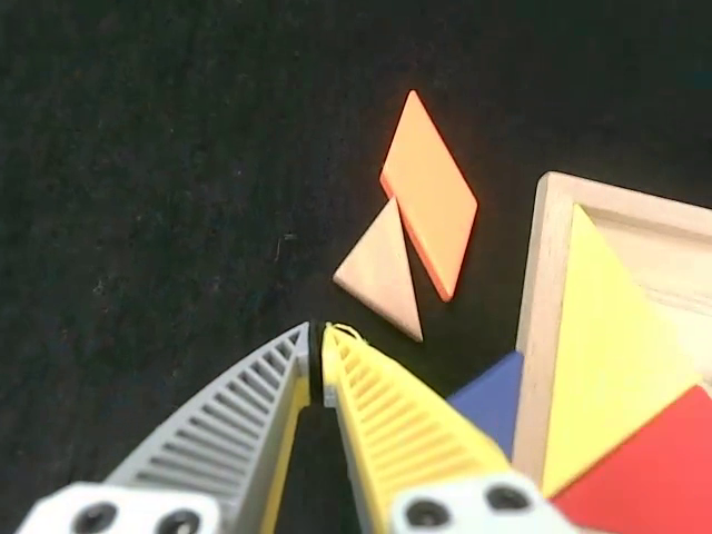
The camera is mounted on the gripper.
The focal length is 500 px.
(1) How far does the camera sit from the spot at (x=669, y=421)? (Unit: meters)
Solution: 0.157 meters
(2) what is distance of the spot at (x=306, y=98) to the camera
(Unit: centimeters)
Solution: 18.6 centimeters
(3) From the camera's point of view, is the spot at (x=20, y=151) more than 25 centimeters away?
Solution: no
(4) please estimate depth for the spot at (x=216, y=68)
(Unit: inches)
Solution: 7.3 inches
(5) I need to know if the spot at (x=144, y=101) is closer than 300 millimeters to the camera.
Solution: yes
